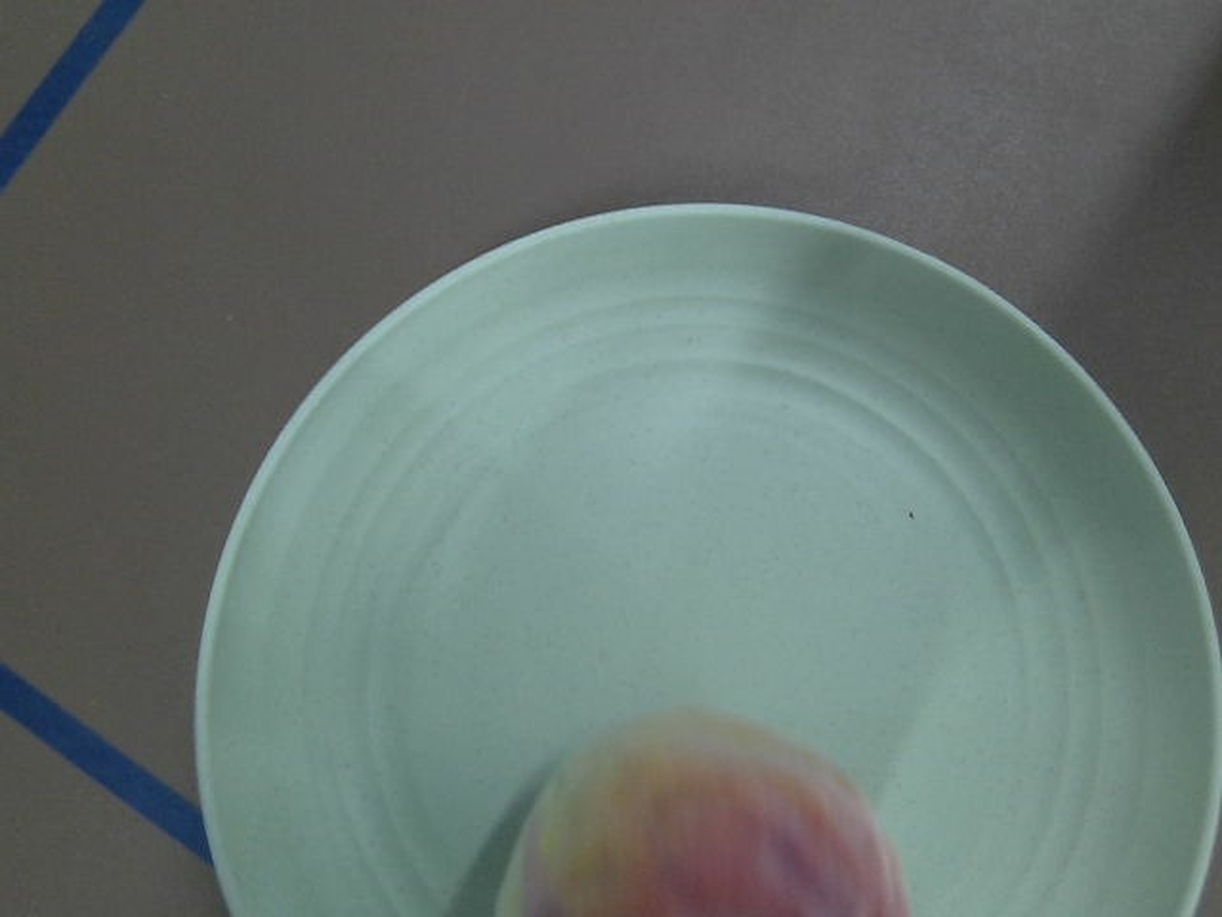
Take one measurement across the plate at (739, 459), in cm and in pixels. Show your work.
Real size ≈ 21.7 cm
Opposite edges: (222, 560), (1194, 560)
Size in the image = 1194 − 222 = 972 px
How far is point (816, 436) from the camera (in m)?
0.222
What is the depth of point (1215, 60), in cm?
23.0
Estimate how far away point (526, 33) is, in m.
0.236
